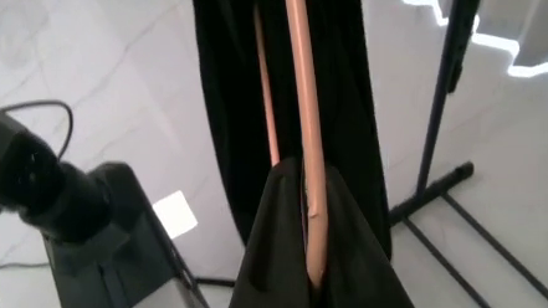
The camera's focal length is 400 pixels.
point <138, 22>/point <507, 240> farther from lens:
point <138, 22>
point <183, 286>/point <487, 217> farther from lens:
point <487, 217>
point <32, 247>/point <490, 280> farther from lens:
point <32, 247>
estimated depth of point <460, 299>:
1017 mm
straight-line distance point <138, 22> to point <507, 240>:
1805 mm
point <487, 217> to point <460, 299> straight line:
259 mm
